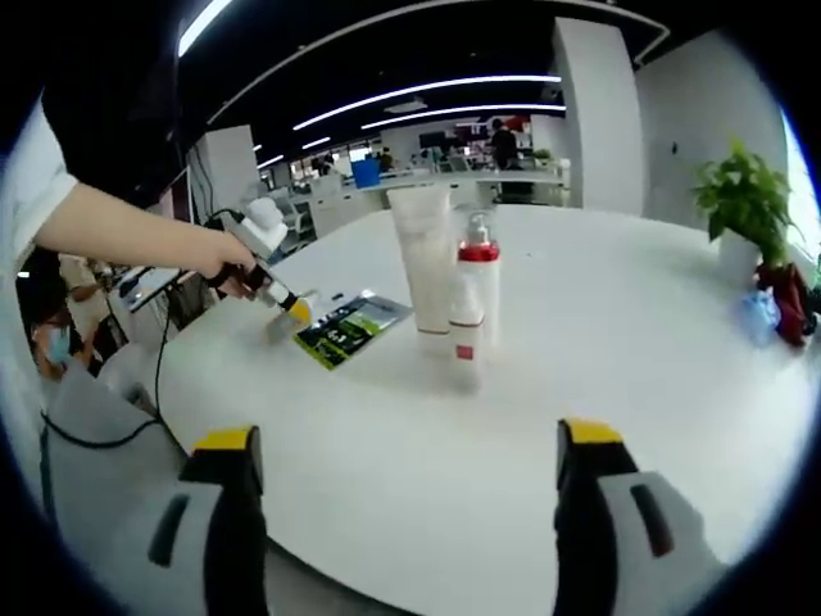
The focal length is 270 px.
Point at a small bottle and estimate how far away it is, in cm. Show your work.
Location: (468, 345)
Endpoints: (449, 334), (482, 331)
Apparent span = √((482 − 449)² + (334 − 331)²) = 33 px
True span ≈ 2.8 cm
Distance = focal length × true span ÷ apparent span = 270 × 2.8 ÷ 33 = 22.9 cm
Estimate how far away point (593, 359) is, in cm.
25.0
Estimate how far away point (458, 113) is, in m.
4.552
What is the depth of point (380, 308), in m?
0.421
